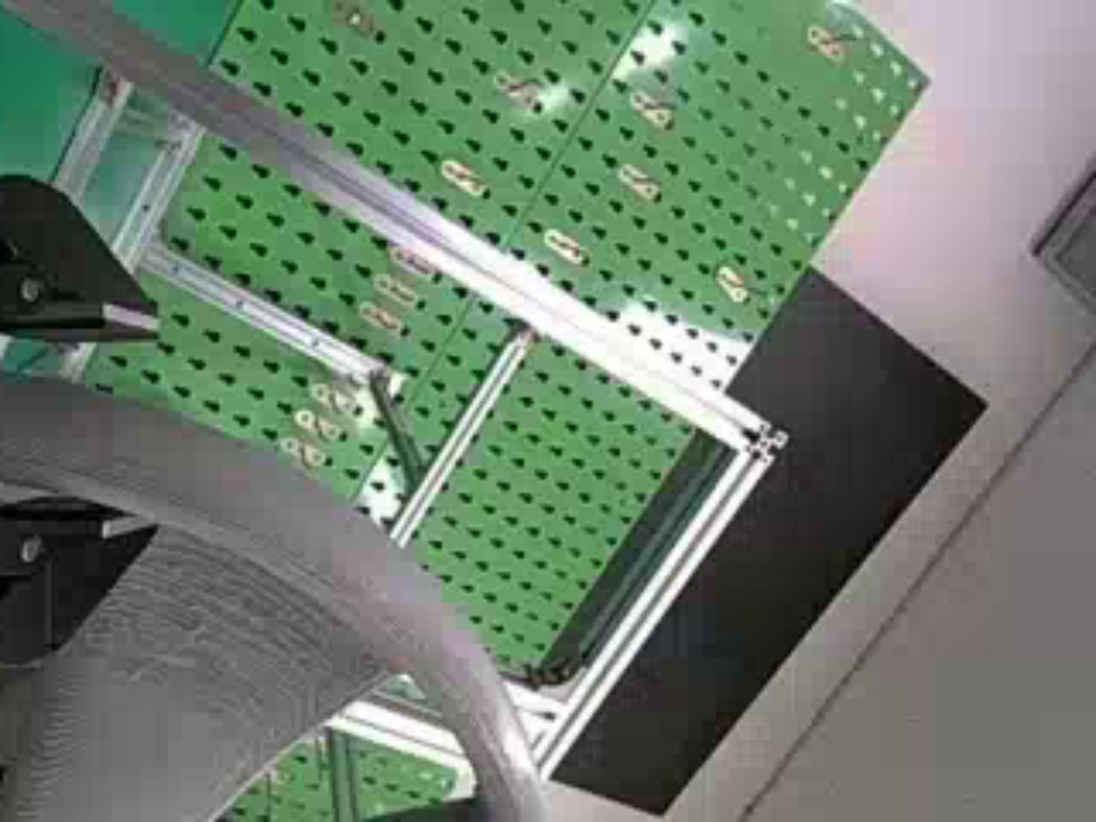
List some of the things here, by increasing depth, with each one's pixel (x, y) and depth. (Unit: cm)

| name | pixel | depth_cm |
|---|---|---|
| aluminum profile frame | [522, 344] | 74.9 |
| aluminum profile frame | [135, 234] | 102.3 |
| aluminum profile frame | [166, 262] | 104.7 |
| green pegboard | [676, 169] | 120.6 |
| black panel | [868, 419] | 153.2 |

